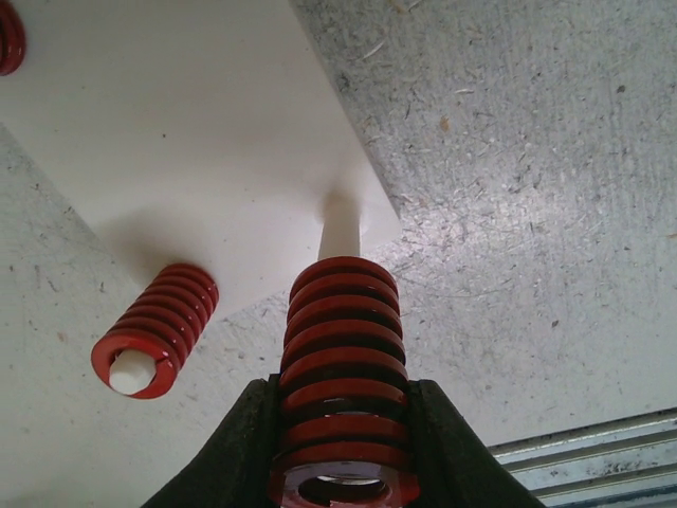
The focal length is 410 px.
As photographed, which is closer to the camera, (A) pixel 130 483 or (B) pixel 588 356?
(B) pixel 588 356

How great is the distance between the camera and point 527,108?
6.43 inches

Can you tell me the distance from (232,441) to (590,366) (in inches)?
8.61

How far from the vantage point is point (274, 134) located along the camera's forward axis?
0.511 feet

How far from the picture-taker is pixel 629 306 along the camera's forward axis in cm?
20.2

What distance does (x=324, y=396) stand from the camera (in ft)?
0.263

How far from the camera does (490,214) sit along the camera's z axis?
183mm

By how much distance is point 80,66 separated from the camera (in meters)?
0.148

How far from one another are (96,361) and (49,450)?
18.5 centimetres

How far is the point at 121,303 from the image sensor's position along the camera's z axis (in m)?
0.211

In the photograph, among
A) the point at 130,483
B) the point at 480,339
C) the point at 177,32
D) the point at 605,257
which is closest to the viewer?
the point at 177,32

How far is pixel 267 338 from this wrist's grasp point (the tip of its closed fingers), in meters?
0.129

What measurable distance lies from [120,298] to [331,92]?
0.490ft

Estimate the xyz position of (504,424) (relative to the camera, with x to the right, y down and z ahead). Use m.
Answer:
(0.093, 0.097, 0.241)

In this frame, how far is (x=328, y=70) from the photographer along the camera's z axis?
6.30 inches

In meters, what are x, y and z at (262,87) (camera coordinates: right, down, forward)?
(-0.030, -0.062, 0.149)

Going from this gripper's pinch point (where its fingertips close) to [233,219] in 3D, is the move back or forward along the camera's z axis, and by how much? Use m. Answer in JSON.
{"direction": "forward", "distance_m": 0.076}

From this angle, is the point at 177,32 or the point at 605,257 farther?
the point at 605,257

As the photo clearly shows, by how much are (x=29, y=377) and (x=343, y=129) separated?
0.231m

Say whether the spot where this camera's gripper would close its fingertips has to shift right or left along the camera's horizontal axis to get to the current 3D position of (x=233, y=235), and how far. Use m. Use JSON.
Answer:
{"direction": "left", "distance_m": 0.048}

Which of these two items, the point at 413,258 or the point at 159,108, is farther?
the point at 413,258

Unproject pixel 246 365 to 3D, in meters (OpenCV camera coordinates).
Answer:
(-0.054, 0.058, 0.226)

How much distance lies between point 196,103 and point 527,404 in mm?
227

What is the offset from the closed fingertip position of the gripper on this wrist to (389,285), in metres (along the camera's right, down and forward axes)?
(0.011, -0.027, 0.014)

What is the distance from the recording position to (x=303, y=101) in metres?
0.150

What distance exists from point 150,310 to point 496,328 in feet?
0.529

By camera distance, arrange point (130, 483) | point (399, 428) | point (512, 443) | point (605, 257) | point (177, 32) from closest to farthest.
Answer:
point (399, 428), point (177, 32), point (605, 257), point (512, 443), point (130, 483)
